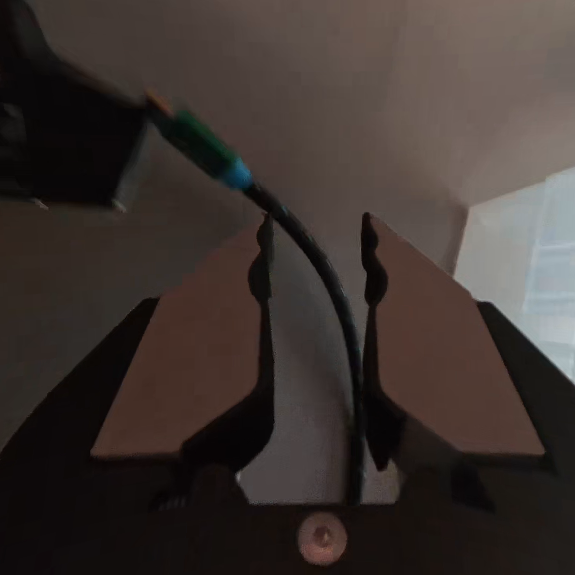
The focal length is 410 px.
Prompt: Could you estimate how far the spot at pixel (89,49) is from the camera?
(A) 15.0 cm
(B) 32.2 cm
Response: A

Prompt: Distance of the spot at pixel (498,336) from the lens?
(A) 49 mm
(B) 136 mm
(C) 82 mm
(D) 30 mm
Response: C

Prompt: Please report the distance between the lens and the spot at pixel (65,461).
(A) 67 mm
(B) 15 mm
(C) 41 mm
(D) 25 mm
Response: A

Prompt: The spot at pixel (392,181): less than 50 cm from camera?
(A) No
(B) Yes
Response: B

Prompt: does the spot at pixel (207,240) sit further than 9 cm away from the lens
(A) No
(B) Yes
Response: B

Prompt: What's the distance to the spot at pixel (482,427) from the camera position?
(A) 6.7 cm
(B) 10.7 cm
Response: A

